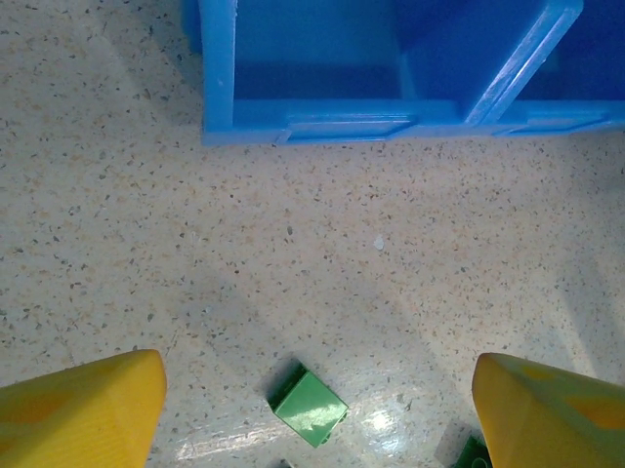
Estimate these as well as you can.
### Is my hand over to the left of the bright blue plastic bin at pixel x=300, y=70?
(A) Yes (B) No
B

### If the robot picked up the green lego at pixel x=305, y=404 and carried it over to the bright blue plastic bin at pixel x=300, y=70, would it move up or down in the image?
(A) down (B) up
B

### Can you tell me whether moving the gripper 10 inches forward would bring its fingertips beyond the bright blue plastic bin at pixel x=300, y=70?
(A) Yes (B) No
A

